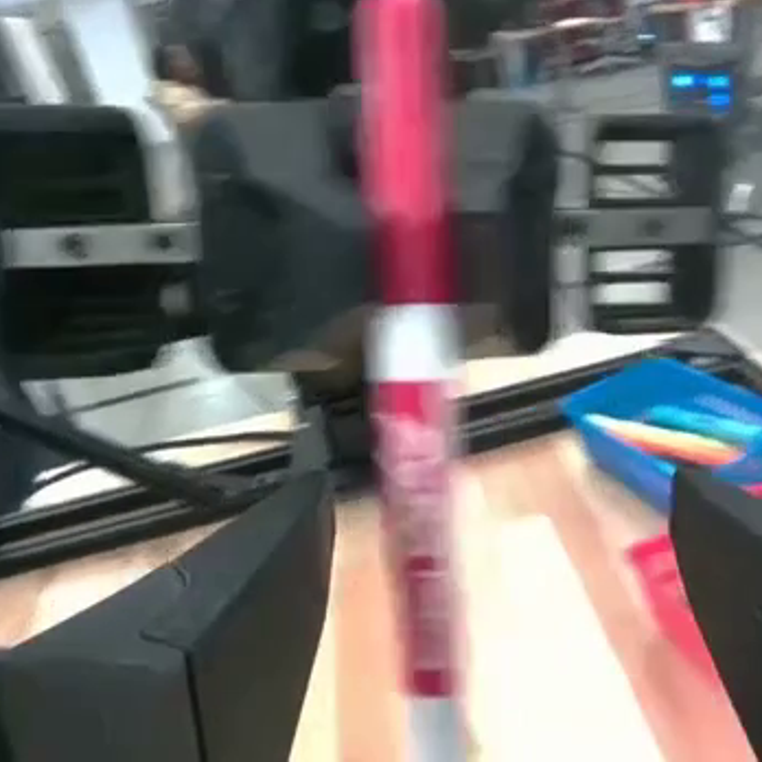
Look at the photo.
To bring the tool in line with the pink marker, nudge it left.
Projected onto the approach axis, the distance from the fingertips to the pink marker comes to 1 inch.
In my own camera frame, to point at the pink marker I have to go up.
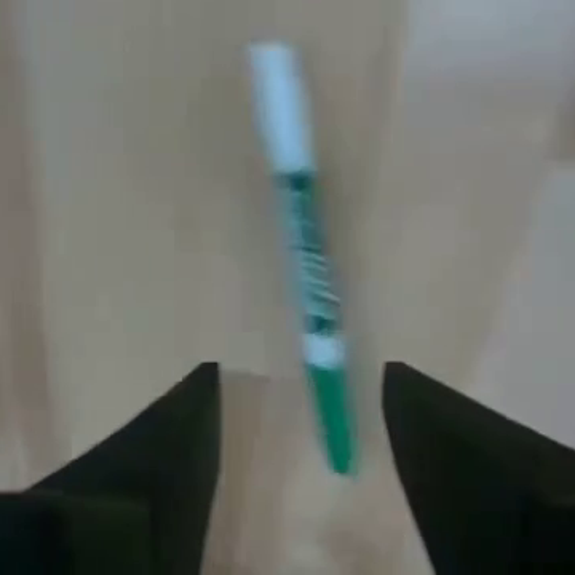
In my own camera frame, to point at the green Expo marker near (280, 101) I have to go up.
